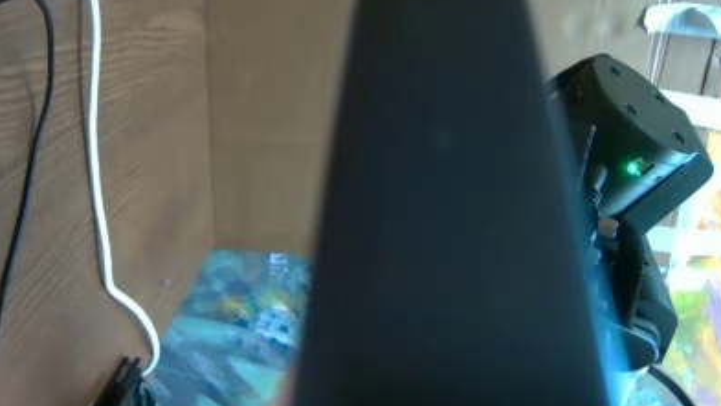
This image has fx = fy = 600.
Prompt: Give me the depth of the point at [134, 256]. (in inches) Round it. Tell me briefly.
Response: Measured from the camera, the point at [134, 256] is 29 in away.

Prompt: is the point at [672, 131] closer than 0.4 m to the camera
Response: yep

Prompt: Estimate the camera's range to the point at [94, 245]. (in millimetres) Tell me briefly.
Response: Seen from the camera, the point at [94, 245] lies at a depth of 615 mm.

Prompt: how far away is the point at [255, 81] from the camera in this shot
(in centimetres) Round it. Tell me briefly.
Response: Along the camera's viewing axis, the point at [255, 81] is 100 cm out.

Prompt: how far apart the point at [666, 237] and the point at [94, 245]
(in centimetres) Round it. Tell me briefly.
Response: From the point at [666, 237] to the point at [94, 245] it is 98 cm.

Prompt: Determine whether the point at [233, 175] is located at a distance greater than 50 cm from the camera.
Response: yep

